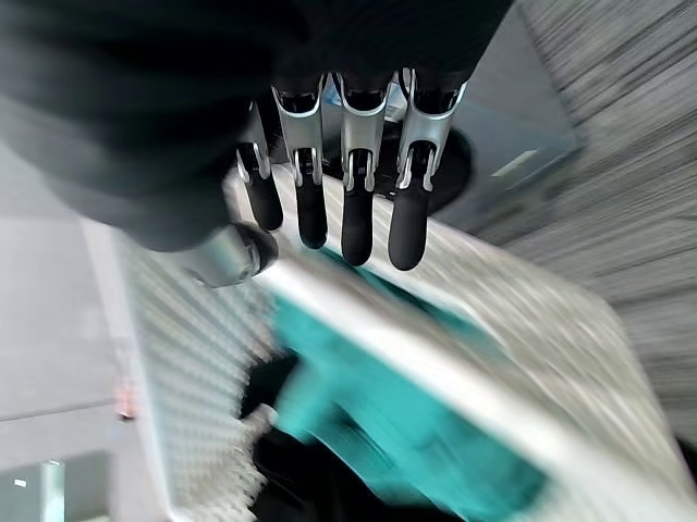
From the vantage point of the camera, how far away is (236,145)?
0.08 m

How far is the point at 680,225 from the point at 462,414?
745 mm

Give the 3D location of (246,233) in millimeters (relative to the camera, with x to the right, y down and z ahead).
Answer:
(-29, -14, 115)

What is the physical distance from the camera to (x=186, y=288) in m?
0.20

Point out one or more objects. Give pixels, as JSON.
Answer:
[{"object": "teal cloth", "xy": [403, 424]}]

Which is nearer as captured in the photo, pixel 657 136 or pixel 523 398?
pixel 523 398

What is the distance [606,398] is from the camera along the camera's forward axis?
0.17 m

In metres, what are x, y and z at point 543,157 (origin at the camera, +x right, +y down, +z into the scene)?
(0.407, -0.230, 0.671)

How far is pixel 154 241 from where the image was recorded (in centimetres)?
9.3

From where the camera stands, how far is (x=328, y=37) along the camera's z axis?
6.6 centimetres

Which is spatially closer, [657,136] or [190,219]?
[190,219]

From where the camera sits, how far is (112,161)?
0.06 m

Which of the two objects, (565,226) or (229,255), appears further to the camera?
(565,226)

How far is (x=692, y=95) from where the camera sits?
1.995 feet

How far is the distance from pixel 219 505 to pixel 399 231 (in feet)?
1.07

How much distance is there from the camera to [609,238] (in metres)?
0.73

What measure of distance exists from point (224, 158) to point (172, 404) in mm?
195

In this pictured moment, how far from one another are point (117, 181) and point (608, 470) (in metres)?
0.19
